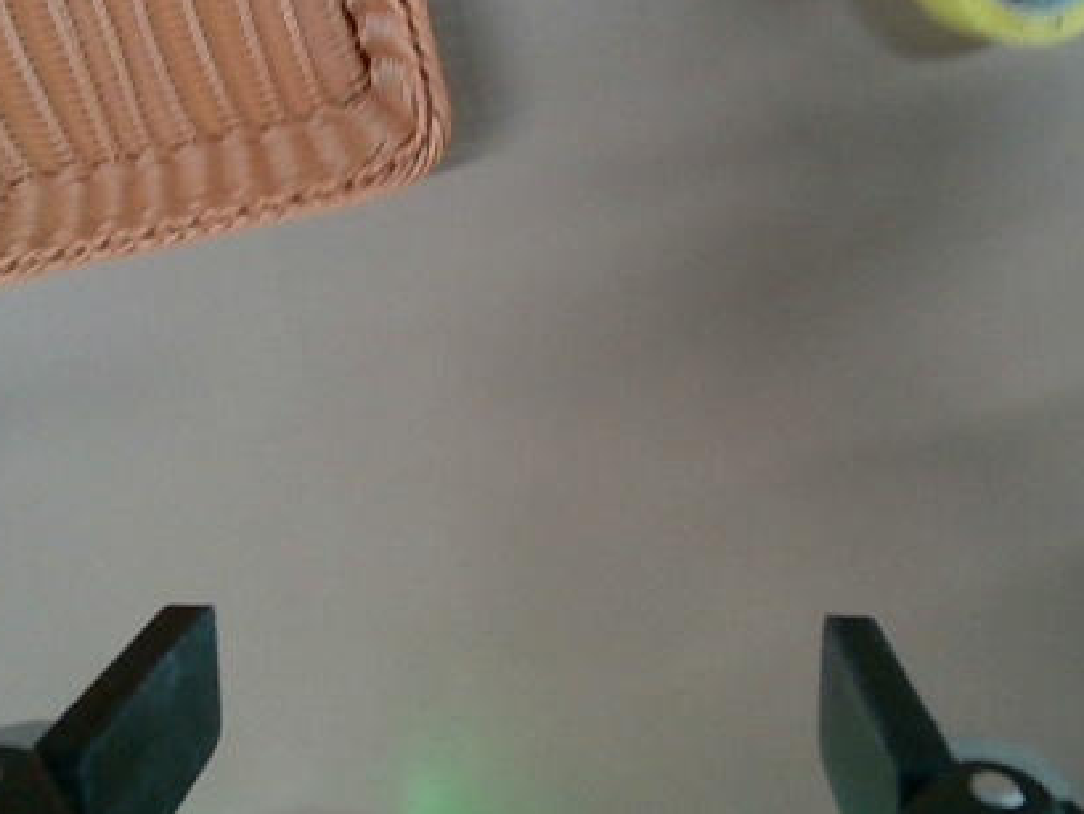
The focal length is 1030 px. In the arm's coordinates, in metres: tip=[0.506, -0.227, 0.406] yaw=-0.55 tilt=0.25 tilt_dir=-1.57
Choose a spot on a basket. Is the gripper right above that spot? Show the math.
Basket: at (377, 3)
Spot straight below the gripper: (463, 179)
Error right in the picture ≈ -0.036 m
Error up in the picture ≈ 0.093 m
Picture right, in the arm's axes = (cos(yaw), sin(yaw)) = (cos(-0.55), sin(-0.55)) = (0.853, -0.523)
Picture up, in the arm's axes = (-sin(yaw), cos(yaw)) = (0.523, 0.853)
Move = error right × picture right + error up × picture up = -0.036 × (0.853, -0.523) + 0.093 × (0.523, 0.853) = (0.018, 0.098) m
Target = tip + move = (0.506, -0.227) + (0.018, 0.098) = (0.524, -0.129) m
Length of the move = √(0.018² + 0.098²) = 0.100 m
Lined up (within 0.02 m)? 0.100 ≥ 0.02, so no
